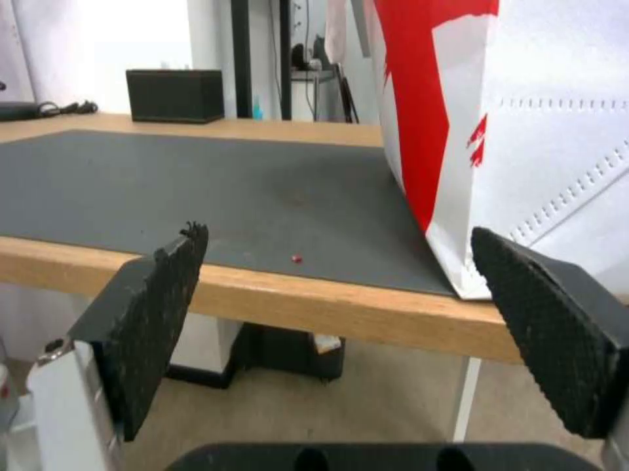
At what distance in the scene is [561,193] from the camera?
206 mm

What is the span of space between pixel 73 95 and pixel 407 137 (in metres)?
1.132

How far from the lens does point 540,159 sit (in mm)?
202

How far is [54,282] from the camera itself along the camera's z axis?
0.942ft

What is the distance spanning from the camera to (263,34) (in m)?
1.327

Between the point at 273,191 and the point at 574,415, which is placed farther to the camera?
the point at 273,191

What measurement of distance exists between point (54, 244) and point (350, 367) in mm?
1144

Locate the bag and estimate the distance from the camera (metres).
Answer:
(524, 131), 0.200 metres

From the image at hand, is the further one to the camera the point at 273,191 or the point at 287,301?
the point at 273,191

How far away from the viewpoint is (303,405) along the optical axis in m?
1.155

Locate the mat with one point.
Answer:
(196,183)

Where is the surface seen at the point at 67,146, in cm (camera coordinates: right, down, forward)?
(-46.2, -12.2, 58.3)

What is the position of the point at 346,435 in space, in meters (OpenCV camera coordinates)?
(0.096, 0.502, 1.066)

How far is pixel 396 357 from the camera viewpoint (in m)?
1.342

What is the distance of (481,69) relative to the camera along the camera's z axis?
0.639 ft

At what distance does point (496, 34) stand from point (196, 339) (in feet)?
3.934

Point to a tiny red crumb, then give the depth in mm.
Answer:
(297,259), 276 mm

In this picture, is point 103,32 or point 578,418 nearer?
point 578,418

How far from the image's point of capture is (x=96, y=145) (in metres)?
0.596

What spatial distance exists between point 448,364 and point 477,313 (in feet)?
3.985
